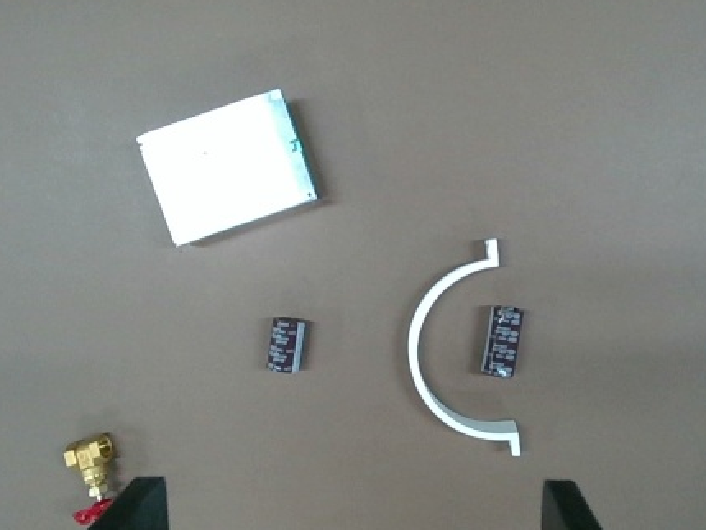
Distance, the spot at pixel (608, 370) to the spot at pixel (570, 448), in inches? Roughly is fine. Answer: roughly 3 inches
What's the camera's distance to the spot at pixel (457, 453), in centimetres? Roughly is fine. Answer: roughly 60 centimetres
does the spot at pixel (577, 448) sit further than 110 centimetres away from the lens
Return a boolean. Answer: false
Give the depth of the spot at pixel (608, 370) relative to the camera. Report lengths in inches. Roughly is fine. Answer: roughly 23 inches
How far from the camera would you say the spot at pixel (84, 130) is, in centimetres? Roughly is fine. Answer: roughly 59 centimetres
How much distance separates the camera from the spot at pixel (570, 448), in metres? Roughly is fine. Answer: roughly 0.59 metres
